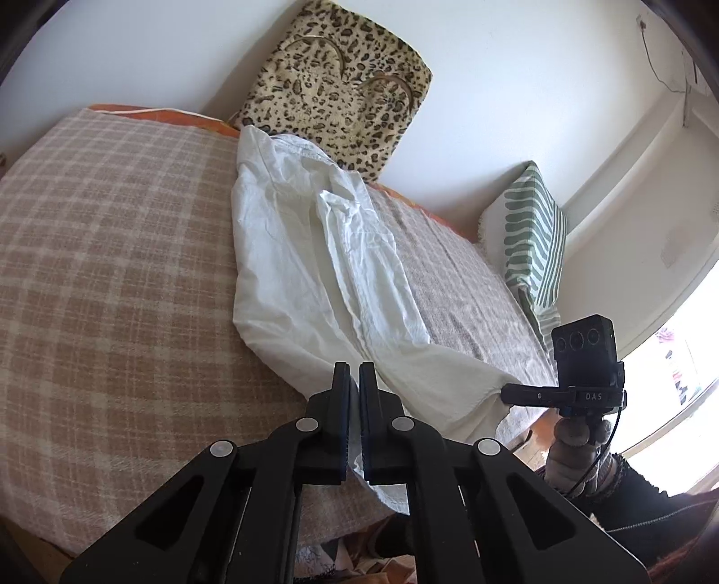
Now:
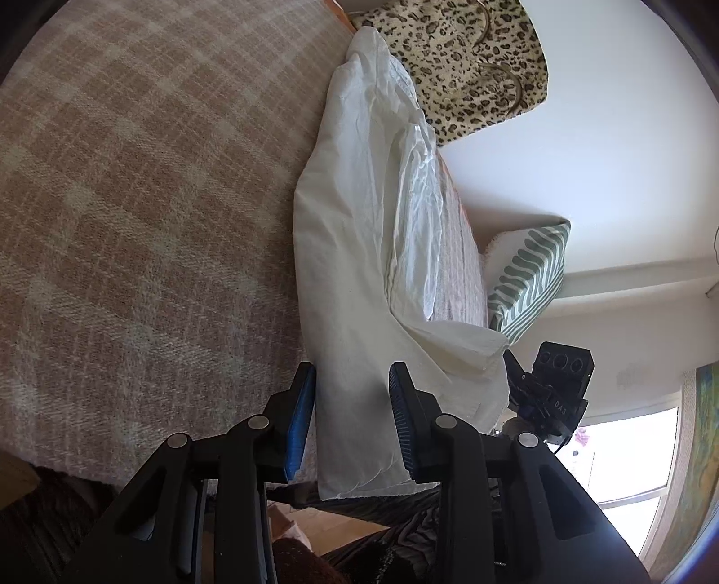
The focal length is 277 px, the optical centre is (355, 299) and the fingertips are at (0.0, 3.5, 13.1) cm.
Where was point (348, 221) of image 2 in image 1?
[288, 321]
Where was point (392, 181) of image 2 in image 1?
[324, 254]
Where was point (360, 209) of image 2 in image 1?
[299, 301]
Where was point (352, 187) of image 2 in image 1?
[283, 289]
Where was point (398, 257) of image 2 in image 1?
[359, 316]
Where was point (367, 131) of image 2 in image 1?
[281, 227]
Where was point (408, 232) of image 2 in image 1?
[360, 288]
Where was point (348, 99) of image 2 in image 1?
[249, 215]
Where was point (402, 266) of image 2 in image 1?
[367, 321]
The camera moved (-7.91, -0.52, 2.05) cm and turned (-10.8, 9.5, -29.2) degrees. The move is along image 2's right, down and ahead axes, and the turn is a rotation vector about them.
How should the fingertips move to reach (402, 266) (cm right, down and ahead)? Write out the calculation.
In image 1: (367, 321)
Lens distortion: small
Corrected for the turn = (367, 321) rotated by (10.8, -9.5, 29.2) degrees = (323, 262)
Disparity in x = 323 - 402 = -79 px
Pixels from centre = 323 - 355 = -32 px
Depth = (focal length * move right - pixels from centre * move ahead) / disparity = (277 * (-7.91) - (-32) * 2.05) / (-79) = (-2191.07 - (-65.6)) / (-79) = -2125.47 / (-79) = 26.9 cm
Right of the camera = (x - centre x) * depth / focal length = (402 - 355) * 26.9 / 277 = 4.6 cm
Down from the camera = (y - centre y) * depth / focal length = (266 - 299) * 26.9 / 277 = -3.2 cm
Offset = (right, down, depth) - fingertips = (4.6, -3.2, 26.9) - (0.0, 3.5, 13.1) = (4.6, -6.7, 13.8) cm
Would the fingertips close on that exact spot? no
